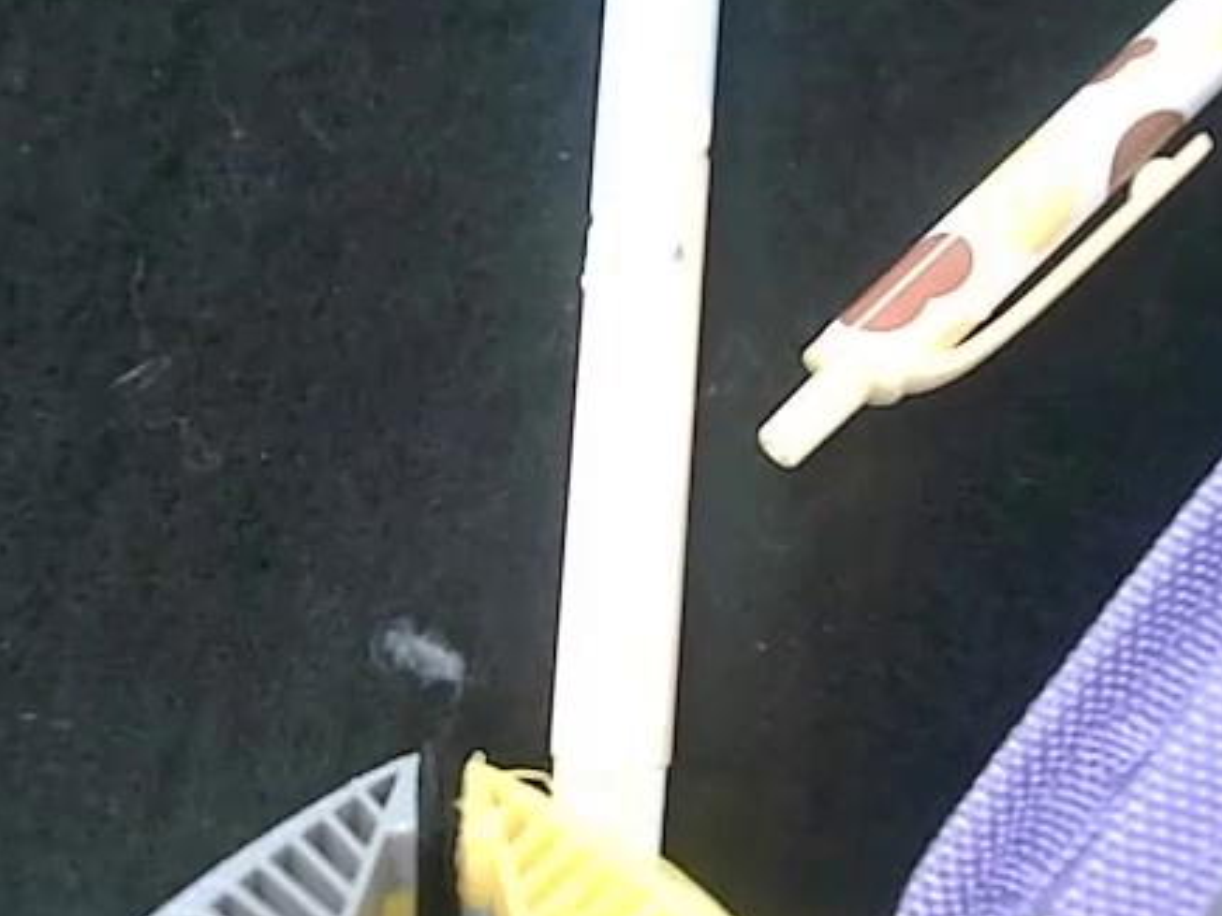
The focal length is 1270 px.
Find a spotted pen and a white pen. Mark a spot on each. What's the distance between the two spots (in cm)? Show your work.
Spotted pen: at (1066, 181), depth: about 13.3 cm
White pen: at (625, 349), depth: about 13.5 cm
Offset across the image: about 4.8 cm
Depth offset = 13.5 - 13.3 = 0.2 cm
Distance = sqrt(offset across the image^2 + depth offset^2) = sqrt(4.8^2 + 0.2^2) = 4.8 cm
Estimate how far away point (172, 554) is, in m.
0.13
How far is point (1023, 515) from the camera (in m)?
0.14
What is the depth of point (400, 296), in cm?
13.6
